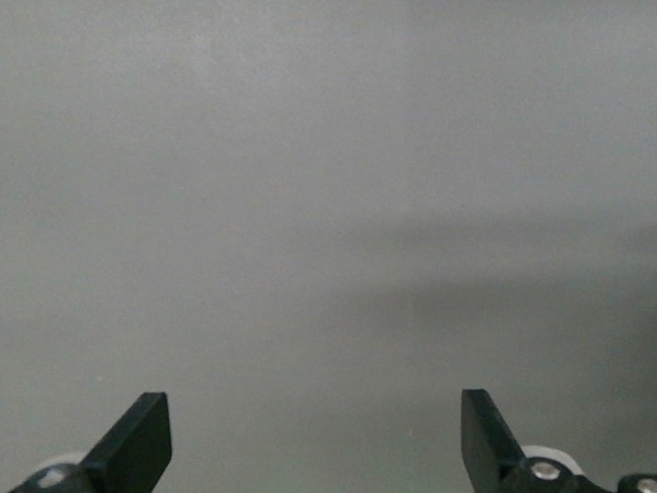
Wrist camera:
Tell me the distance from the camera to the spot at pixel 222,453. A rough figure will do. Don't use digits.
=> six hundred forty-one millimetres
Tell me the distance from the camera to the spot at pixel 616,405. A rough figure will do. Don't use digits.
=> six hundred eleven millimetres
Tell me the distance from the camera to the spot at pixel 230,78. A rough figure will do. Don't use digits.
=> five hundred twenty millimetres
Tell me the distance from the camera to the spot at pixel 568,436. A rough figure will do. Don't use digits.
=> six hundred twenty-four millimetres
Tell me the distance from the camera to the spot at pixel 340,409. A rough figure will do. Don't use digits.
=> six hundred twenty-one millimetres
